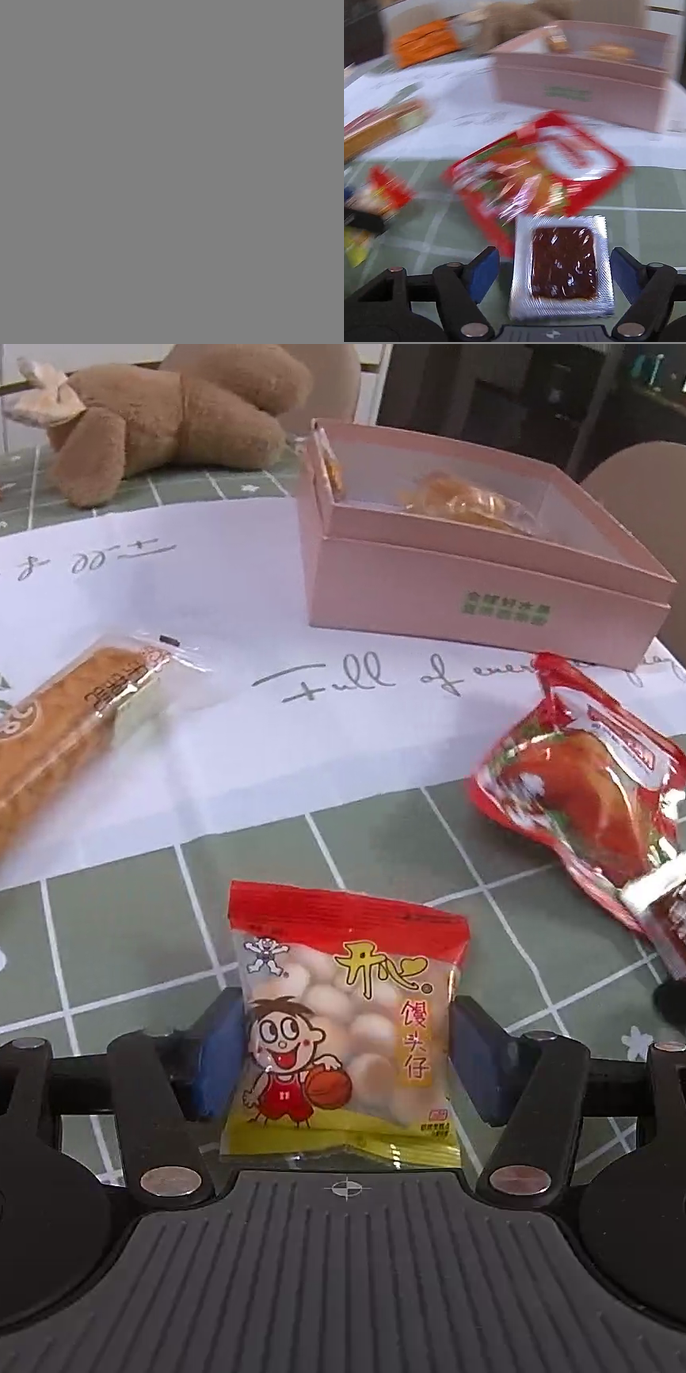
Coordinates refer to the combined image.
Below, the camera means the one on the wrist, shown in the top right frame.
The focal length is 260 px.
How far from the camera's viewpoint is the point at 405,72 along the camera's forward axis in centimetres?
52.1

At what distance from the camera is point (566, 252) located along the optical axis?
0.387 feet

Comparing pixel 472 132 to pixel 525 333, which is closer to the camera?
pixel 525 333

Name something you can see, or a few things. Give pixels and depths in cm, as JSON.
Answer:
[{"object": "red chicken pouch", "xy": [539, 173], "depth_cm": 19.0}]

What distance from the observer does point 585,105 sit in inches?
10.44

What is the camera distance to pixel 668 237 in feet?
0.510

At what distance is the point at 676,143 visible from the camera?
0.737 ft

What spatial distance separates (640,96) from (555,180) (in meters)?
0.125

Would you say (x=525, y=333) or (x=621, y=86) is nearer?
(x=525, y=333)

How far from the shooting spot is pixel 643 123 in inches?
9.49

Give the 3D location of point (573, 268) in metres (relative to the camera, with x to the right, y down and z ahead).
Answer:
(0.026, 0.044, 0.111)

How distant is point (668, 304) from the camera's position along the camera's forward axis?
0.059m

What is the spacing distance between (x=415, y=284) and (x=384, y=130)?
0.882 feet

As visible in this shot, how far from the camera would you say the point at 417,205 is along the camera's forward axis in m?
0.217

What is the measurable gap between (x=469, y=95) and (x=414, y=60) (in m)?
0.292

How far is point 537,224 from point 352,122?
1.221 feet

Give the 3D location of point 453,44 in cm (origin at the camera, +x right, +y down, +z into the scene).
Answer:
(-14.8, -28.9, 55.0)

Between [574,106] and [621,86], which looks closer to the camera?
[621,86]
